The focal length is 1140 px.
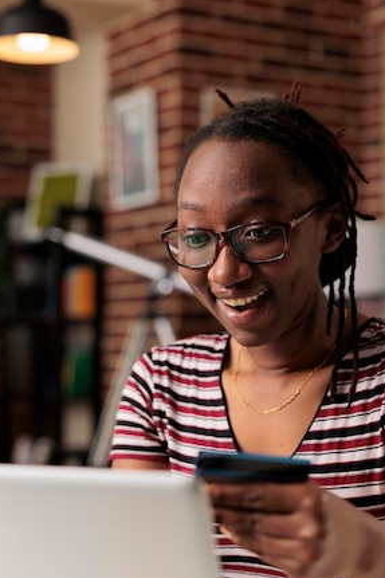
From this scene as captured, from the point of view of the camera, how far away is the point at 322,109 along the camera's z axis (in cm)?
506

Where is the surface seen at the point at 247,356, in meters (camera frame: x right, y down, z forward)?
(0.07, 0.09, 1.52)

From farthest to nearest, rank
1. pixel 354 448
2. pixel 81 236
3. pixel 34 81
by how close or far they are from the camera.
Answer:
pixel 34 81
pixel 81 236
pixel 354 448

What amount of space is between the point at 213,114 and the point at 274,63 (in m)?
0.41

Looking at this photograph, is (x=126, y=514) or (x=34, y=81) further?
(x=34, y=81)

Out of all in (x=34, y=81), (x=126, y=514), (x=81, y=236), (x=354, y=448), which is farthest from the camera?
(x=34, y=81)

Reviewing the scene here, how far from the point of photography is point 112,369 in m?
5.11

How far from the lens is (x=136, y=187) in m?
5.02

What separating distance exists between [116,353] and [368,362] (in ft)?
12.3

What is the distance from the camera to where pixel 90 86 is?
18.6 ft

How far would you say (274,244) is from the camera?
133 centimetres

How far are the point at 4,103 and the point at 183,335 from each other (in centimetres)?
205

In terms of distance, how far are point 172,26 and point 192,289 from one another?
351 centimetres

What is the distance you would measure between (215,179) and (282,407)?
0.31m

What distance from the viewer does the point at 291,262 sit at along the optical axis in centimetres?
136

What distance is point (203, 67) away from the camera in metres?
4.79

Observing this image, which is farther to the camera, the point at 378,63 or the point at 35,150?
the point at 35,150

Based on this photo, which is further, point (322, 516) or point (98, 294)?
point (98, 294)

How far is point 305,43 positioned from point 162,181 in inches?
35.8

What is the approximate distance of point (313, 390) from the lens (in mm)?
1436

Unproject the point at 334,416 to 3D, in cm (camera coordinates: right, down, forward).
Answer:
(17, 15, 138)

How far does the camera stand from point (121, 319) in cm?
508

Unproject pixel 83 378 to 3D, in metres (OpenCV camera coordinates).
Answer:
(-0.52, 0.43, 5.44)
